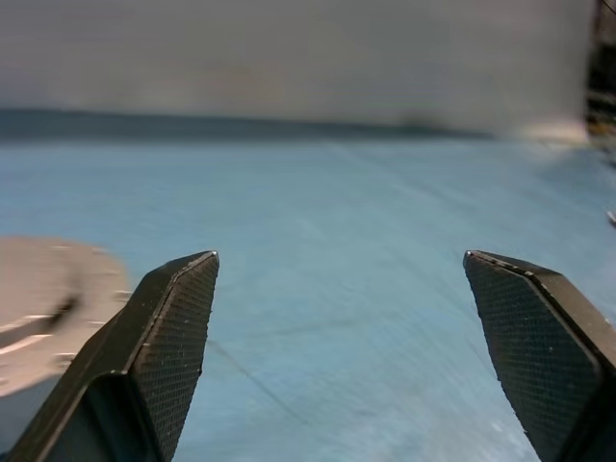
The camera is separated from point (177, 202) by 0.314 meters.
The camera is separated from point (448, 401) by 0.176 meters.
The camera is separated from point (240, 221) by 0.297 meters.
